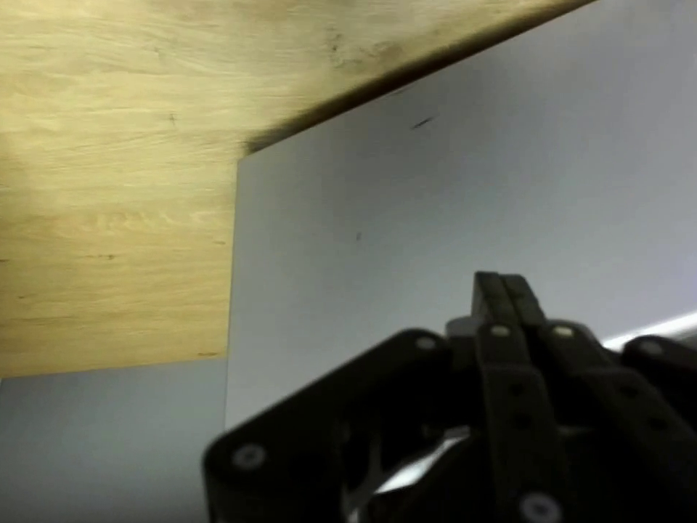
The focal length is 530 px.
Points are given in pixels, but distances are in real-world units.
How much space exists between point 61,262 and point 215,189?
0.704 ft

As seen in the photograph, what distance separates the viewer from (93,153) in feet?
1.69

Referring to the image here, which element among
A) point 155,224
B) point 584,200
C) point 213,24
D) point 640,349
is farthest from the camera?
point 155,224

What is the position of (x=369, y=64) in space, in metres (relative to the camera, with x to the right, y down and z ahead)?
(0.019, -0.170, 0.460)

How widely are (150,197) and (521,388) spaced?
0.52 m

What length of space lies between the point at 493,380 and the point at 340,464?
0.03 meters

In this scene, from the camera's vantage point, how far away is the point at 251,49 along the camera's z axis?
0.45 metres

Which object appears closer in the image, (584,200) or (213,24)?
(584,200)

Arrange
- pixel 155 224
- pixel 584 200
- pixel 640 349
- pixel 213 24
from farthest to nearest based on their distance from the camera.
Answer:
pixel 155 224 > pixel 213 24 > pixel 584 200 > pixel 640 349

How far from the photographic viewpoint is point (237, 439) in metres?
0.10

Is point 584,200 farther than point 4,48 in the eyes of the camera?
No

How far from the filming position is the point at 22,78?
0.45m

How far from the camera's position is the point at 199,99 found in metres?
0.48

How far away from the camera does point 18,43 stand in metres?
0.43

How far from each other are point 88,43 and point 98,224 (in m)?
0.21

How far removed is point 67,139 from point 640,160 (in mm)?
469

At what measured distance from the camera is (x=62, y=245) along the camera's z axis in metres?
0.61

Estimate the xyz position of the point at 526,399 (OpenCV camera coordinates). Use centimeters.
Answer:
(3.4, 2.6, 9.8)

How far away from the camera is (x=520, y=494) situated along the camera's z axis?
0.07 metres

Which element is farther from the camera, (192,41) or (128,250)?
(128,250)

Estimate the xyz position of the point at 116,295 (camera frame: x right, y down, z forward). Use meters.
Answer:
(-0.284, 0.042, 0.684)

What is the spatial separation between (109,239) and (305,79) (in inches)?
11.49

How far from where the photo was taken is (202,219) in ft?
1.94
